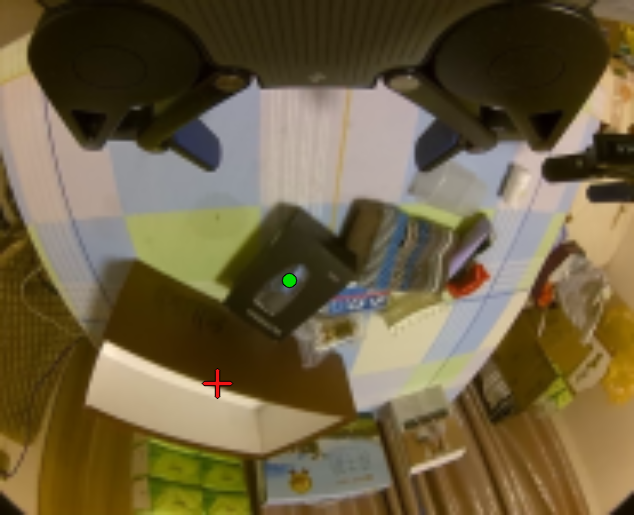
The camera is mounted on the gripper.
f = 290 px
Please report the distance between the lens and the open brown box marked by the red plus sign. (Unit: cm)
26.2
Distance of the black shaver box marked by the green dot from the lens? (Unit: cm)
28.3
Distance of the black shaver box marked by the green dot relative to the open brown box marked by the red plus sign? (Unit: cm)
13.0
